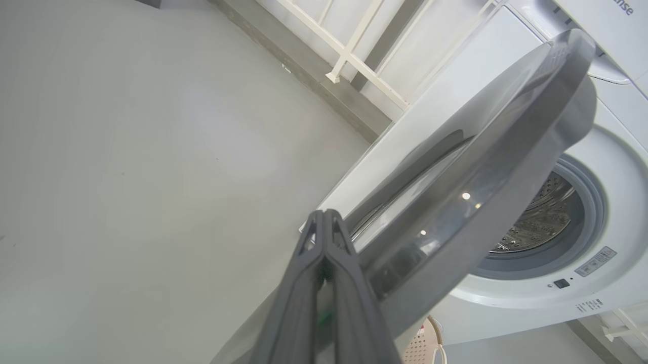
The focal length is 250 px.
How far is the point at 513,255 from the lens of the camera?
0.543 meters

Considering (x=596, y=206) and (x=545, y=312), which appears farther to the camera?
(x=545, y=312)

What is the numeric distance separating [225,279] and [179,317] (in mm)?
131

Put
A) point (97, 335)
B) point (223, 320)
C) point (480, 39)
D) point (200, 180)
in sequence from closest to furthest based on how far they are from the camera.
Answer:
1. point (480, 39)
2. point (97, 335)
3. point (223, 320)
4. point (200, 180)

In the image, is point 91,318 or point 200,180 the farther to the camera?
point 200,180

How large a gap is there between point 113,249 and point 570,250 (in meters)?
0.973

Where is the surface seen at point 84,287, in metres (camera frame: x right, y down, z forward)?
(-0.497, 0.233, 0.481)

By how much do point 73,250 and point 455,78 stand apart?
82.7 cm

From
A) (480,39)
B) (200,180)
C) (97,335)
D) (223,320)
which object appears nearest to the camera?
(480,39)

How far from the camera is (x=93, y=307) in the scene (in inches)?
18.56

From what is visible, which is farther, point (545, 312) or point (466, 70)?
point (545, 312)

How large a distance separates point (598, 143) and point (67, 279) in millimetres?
991

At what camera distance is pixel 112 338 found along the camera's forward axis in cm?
45.9

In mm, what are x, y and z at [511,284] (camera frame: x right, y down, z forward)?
(423, 250, 546)

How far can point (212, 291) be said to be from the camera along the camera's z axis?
61.6 cm

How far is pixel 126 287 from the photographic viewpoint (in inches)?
20.59

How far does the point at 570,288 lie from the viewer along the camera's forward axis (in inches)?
19.03

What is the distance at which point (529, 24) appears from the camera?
0.334m

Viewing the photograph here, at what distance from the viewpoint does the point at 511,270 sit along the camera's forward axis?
545mm

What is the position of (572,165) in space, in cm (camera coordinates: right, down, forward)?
(40.7, -1.6, 39.0)

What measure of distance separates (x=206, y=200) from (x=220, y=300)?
296mm

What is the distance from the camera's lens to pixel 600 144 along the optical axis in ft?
1.175

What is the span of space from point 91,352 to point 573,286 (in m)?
0.956
